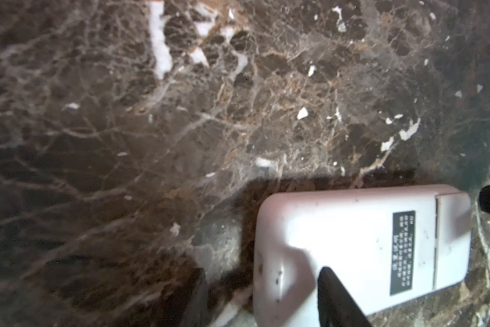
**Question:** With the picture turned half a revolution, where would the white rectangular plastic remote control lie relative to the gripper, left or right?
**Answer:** left

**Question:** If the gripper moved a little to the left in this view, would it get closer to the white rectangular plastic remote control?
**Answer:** no

